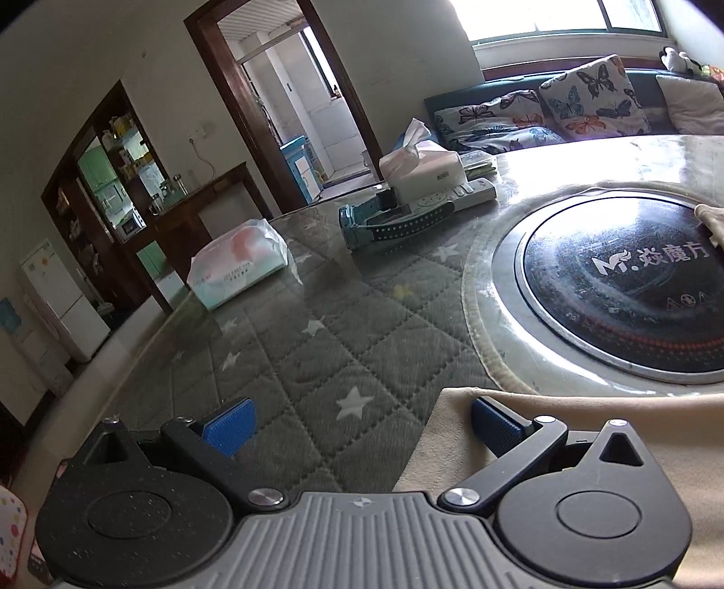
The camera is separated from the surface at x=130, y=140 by 7.3 feet.
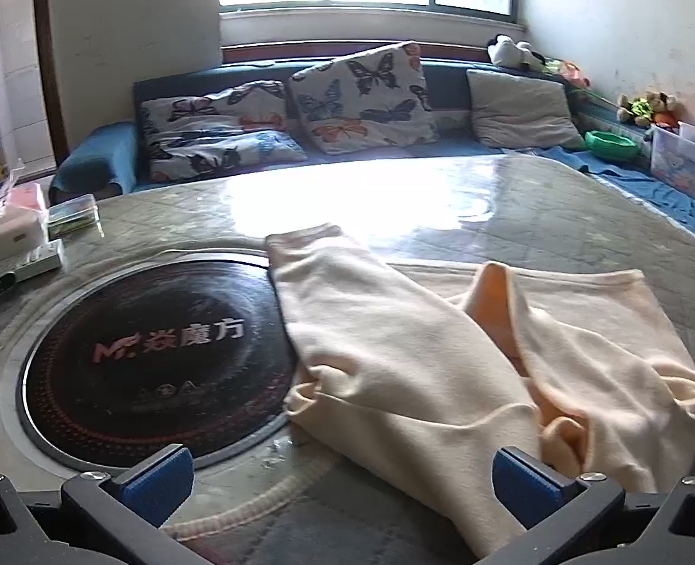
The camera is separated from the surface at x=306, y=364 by 0.9 feet.
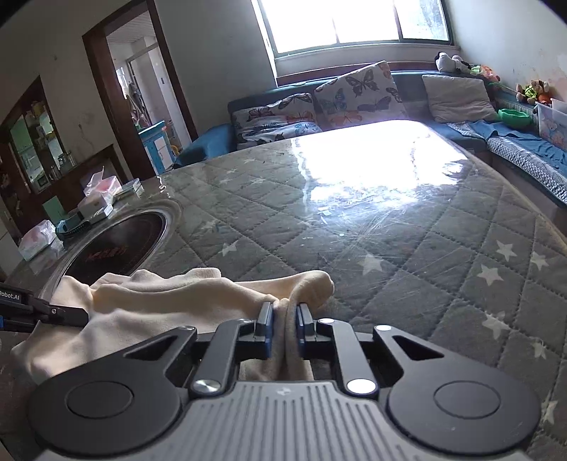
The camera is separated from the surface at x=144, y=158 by 7.8 feet.
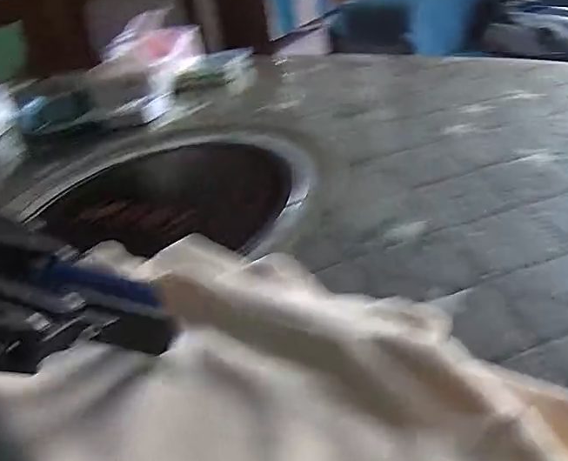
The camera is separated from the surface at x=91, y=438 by 0.8 feet.
